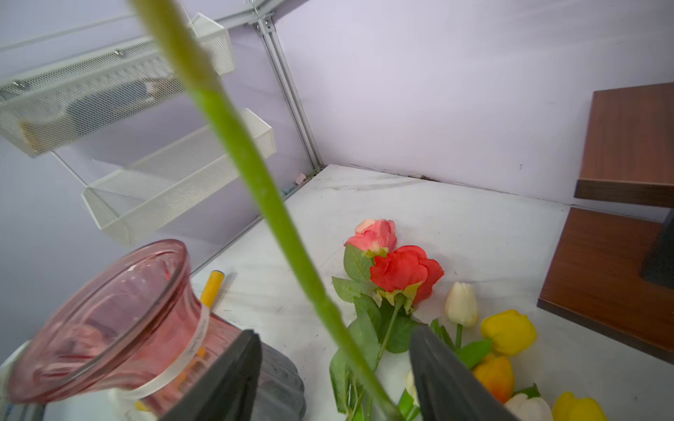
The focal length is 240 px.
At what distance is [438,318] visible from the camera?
0.284m

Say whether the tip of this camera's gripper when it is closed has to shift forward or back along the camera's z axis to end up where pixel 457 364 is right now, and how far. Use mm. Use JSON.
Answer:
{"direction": "back", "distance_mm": 23}

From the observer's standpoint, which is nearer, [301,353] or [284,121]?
[301,353]

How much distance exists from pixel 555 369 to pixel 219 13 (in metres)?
0.765

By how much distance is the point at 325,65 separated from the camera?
530mm

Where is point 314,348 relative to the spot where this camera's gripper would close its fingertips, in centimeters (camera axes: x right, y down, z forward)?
(-2.5, 12.3, 21.3)

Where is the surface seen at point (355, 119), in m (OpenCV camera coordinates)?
(0.053, -0.190, 0.555)

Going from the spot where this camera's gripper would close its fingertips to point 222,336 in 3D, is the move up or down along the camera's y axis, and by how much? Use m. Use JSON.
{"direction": "down", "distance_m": 0.046}

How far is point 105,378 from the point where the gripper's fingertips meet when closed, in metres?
0.116

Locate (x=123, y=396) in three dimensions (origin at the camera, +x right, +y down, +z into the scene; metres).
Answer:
(-0.124, 0.105, 0.140)

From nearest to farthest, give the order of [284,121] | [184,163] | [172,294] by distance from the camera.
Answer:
[172,294], [184,163], [284,121]

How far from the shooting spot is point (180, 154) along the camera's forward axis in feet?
1.667

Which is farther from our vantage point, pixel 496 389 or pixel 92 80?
pixel 92 80

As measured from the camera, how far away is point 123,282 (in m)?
0.179

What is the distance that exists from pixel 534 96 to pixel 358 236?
0.927 ft

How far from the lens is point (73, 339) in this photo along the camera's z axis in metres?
0.147

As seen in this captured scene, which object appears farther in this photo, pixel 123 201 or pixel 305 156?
pixel 305 156

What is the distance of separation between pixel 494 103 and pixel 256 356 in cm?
39.9

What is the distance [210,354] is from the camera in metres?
0.167

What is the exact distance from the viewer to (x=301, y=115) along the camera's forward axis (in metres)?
0.691

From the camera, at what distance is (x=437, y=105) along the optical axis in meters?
0.395

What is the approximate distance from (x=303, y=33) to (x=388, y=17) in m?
0.229

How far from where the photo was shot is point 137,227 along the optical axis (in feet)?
1.284

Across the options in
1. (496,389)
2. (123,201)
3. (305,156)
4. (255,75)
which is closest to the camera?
(496,389)

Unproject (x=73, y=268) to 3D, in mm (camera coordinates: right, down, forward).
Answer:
(-507, 115, 460)

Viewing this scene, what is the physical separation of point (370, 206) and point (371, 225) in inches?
5.20

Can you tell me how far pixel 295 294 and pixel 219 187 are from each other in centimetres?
25.6
